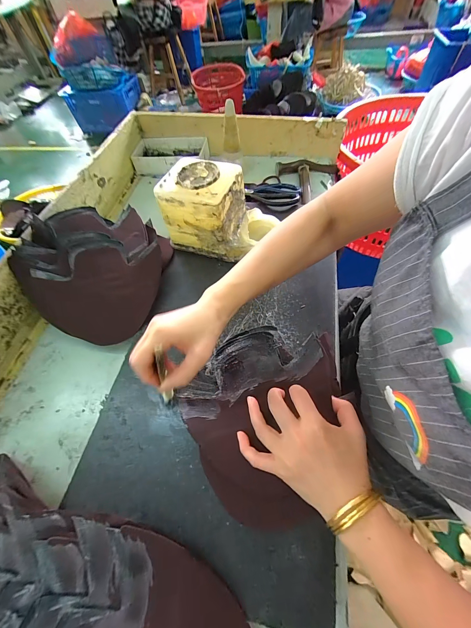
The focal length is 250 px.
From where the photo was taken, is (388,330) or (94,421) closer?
(388,330)

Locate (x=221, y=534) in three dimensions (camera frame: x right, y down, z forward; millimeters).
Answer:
(-14, 229, 262)

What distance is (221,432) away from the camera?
11.82 inches

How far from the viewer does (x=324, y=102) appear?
2.069m

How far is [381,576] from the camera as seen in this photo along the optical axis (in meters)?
0.199

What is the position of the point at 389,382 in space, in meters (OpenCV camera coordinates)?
(0.147, 0.065, 0.241)

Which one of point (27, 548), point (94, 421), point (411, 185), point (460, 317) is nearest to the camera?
point (460, 317)

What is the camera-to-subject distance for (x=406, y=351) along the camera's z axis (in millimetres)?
204

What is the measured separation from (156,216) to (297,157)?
15.54 inches

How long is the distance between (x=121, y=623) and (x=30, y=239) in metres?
0.509

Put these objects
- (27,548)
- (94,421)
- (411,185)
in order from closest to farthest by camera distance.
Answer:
1. (411,185)
2. (27,548)
3. (94,421)

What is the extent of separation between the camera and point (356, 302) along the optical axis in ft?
1.577

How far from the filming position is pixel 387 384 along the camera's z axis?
24.3 centimetres

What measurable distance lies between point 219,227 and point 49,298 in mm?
289

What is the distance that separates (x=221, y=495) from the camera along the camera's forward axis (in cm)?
27.6

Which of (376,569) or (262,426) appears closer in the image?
(376,569)

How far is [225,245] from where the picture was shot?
1.395ft

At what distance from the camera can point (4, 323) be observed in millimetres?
396

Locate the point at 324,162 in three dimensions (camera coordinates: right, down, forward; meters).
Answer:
(0.233, -0.396, 0.658)

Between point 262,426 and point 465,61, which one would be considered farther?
point 465,61

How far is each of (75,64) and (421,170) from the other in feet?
9.283

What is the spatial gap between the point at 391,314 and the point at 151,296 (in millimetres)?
341

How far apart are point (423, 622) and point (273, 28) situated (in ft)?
9.722
